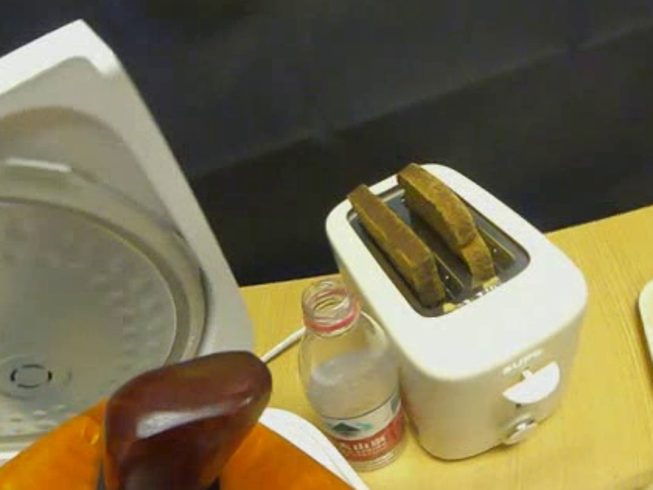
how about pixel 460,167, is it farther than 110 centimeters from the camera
no
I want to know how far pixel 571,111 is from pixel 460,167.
I get 16.1 centimeters.
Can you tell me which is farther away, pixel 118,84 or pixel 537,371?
It would be pixel 537,371.
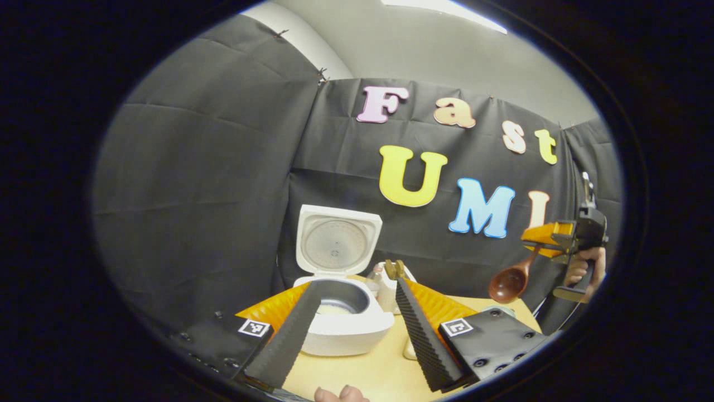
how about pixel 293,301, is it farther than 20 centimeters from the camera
no
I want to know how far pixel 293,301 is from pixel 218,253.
I get 84.7 centimeters.
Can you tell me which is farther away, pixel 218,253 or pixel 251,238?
It would be pixel 251,238.
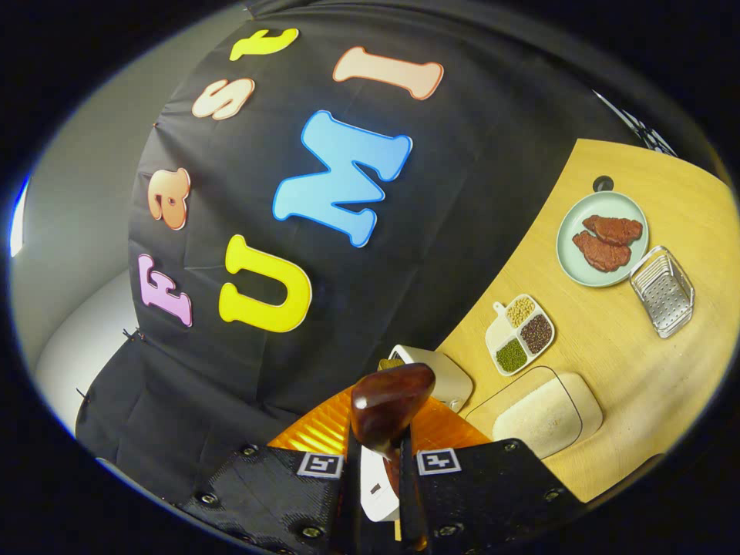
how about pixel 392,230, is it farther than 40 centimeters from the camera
yes
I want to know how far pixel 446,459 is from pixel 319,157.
I get 68.8 centimeters.
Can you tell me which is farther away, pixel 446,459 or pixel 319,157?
It would be pixel 319,157.
